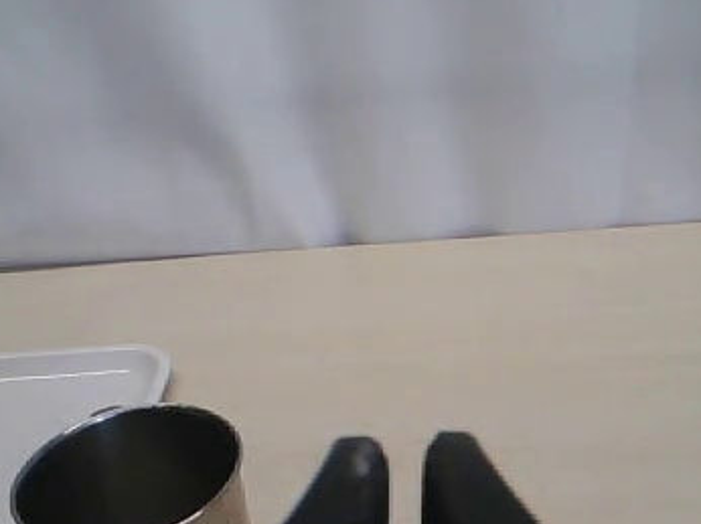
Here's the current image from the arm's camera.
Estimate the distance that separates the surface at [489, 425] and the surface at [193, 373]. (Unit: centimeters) About 18.0 cm.
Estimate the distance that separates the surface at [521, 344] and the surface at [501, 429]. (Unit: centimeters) About 8.8 cm.
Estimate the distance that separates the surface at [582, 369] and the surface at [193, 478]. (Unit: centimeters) About 23.7 cm.
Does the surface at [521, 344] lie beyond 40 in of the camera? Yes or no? No.
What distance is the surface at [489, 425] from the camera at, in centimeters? Looks like 50.0 cm.
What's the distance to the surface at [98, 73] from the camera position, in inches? Maybe 26.8 in.
